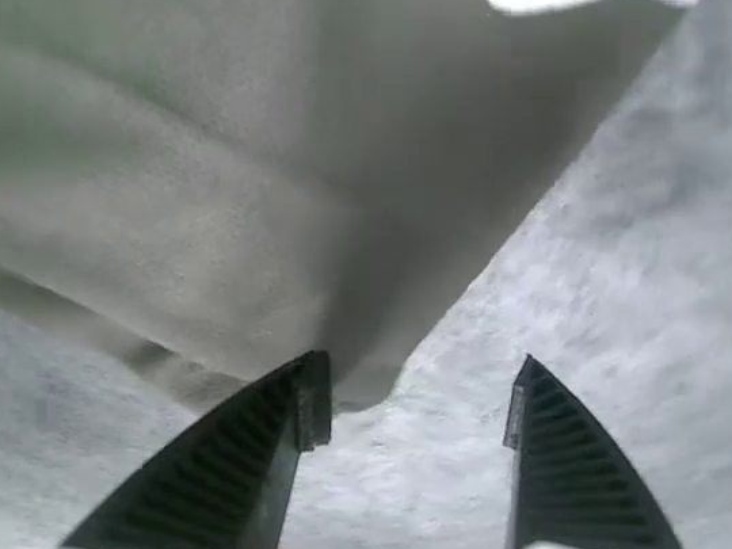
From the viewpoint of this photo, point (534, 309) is 0.16m away.
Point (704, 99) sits 0.12m from the camera.
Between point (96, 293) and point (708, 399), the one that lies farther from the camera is point (708, 399).
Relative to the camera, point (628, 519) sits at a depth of 0.08m.
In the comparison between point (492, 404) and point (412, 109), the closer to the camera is point (412, 109).
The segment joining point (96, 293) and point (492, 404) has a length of 0.11m.
